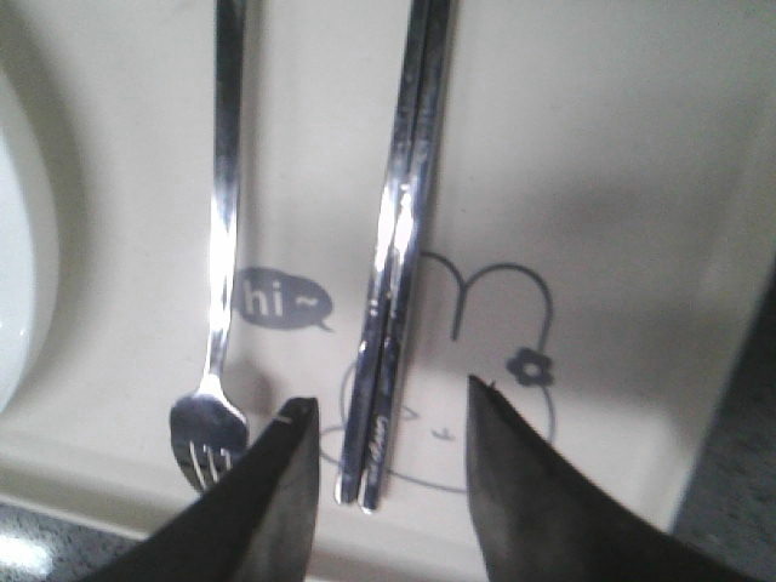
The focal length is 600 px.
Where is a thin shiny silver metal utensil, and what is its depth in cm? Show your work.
Pixel: (421, 87)
Endpoints: (375, 250), (417, 257)
Apparent size = sqrt((417 - 375)^2 + (257 - 250)^2) = 43 px
Real size: about 1.1 cm
Depth = focal length * real size / apparent size = 600 * 1.1 / 43 = 15.3 cm
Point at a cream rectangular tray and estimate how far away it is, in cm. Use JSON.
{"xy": [608, 176], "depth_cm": 14.1}
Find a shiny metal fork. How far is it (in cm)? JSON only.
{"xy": [209, 427], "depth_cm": 17.2}
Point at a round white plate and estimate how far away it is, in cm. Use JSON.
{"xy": [28, 223], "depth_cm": 15.7}
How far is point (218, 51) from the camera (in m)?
0.148
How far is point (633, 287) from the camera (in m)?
0.147
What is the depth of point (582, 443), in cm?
16.3
